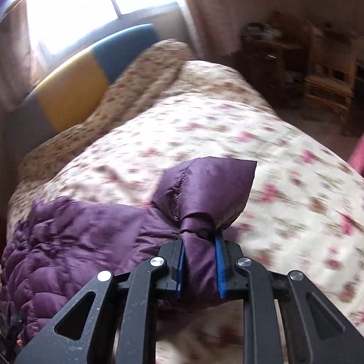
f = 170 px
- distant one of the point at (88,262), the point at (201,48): point at (201,48)
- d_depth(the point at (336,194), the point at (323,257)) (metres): 0.04
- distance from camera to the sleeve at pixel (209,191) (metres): 0.11
